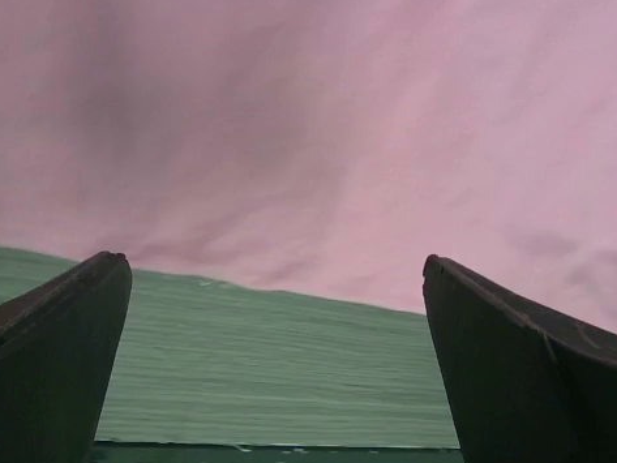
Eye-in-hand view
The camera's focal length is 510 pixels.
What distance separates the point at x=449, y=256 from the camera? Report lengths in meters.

roughly 0.24 meters

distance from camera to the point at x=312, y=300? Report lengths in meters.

roughly 0.22 meters

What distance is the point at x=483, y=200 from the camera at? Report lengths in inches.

roughly 9 inches

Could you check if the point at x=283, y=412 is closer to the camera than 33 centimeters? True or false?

true

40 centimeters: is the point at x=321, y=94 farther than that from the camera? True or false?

false

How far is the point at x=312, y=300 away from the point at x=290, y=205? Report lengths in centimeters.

roughly 5 centimeters

